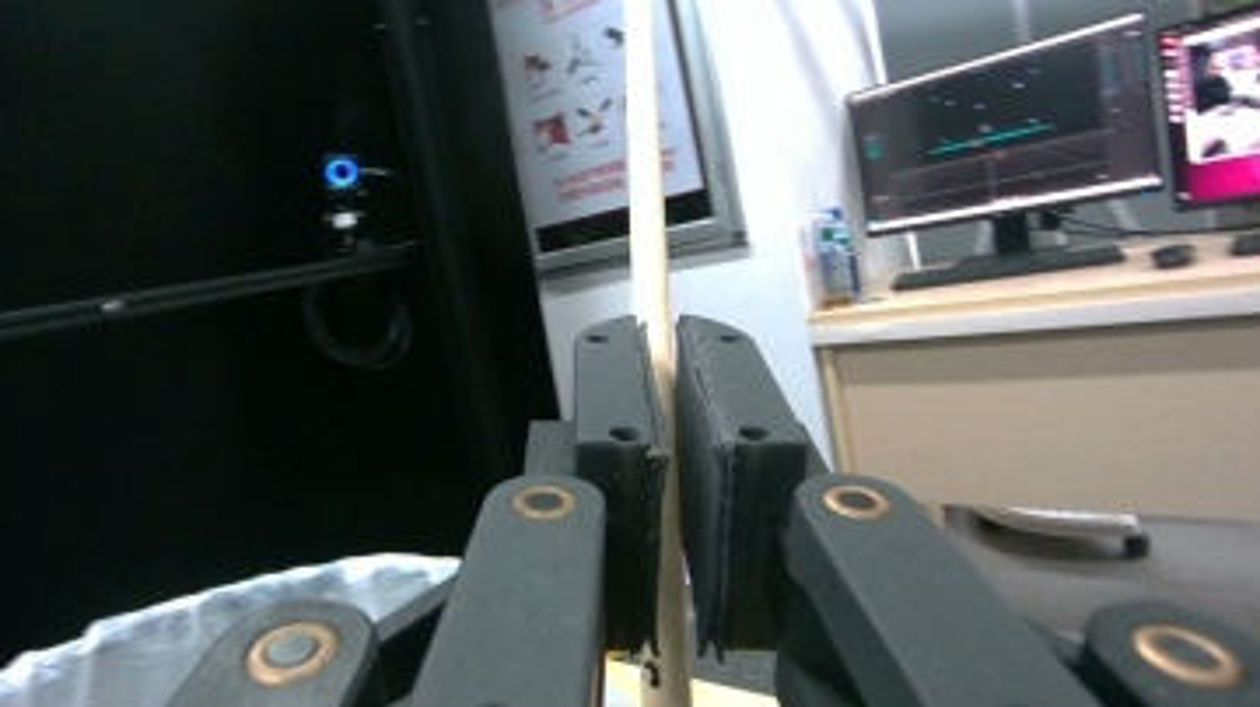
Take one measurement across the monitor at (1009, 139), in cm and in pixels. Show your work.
True size ≈ 34.3 cm
Edge pixels: (985, 56), (1030, 210)
Size in the image = sqrt((1030 - 985)^2 + (210 - 56)^2) = 160 px
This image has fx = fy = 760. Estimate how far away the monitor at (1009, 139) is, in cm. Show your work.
Distance = focal length * true size / size in the image = 760 * 34.3 / 160 = 162.9 cm
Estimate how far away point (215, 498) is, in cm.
146.7
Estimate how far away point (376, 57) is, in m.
1.727
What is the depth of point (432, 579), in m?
0.286
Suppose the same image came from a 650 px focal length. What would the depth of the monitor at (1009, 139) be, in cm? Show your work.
Distance = focal length * true size / size in the image = 650 * 34.3 / 160 = 139.3 cm
